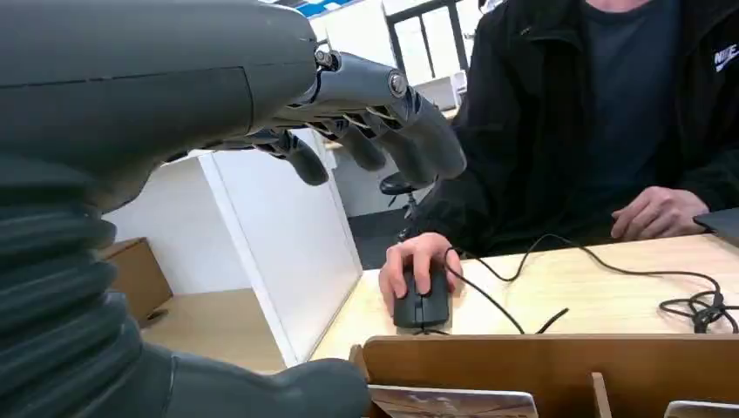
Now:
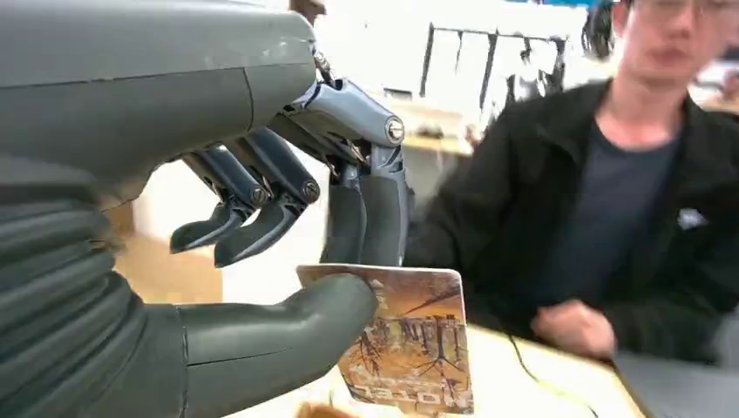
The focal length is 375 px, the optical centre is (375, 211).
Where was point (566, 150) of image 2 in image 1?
[561, 40]
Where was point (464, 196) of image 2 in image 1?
[476, 133]
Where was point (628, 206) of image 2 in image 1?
[652, 71]
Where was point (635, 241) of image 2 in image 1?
[675, 106]
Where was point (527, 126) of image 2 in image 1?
[509, 31]
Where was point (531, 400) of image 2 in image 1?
[629, 294]
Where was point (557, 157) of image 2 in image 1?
[555, 52]
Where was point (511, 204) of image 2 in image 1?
[527, 122]
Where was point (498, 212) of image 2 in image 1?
[517, 136]
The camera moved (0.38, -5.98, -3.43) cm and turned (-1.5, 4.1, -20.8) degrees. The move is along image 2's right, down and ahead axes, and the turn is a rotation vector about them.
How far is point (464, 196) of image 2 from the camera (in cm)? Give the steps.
Match in image 1: (476, 133)
Lens distortion: small
Without the rotation = (476, 133) rotated by (1.5, -4.1, 20.8) degrees = (471, 160)
Shift in y = 160 − 196 = -36 px
Pixels from centre = 160 − 211 = -51 px
Depth = (focal length × move down − pixels from centre × move ahead) / shift = (375 × (-5.98) − (-51) × (-3.43)) / (-36) = (-2242.5 − 174.93) / (-36) = -2417.43 / (-36) = 67.2 cm
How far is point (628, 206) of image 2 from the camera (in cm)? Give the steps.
Match in image 1: (652, 71)
Lens distortion: small
Without the rotation = (652, 71) rotated by (1.5, -4.1, 20.8) degrees = (646, 166)
Shift in y = 166 − 206 = -40 px
Pixels from centre = 166 − 211 = -45 px
Depth = (focal length × move down − pixels from centre × move ahead) / shift = (375 × (-5.98) − (-45) × (-3.43)) / (-40) = (-2242.5 − 154.35) / (-40) = -2396.85 / (-40) = 59.9 cm
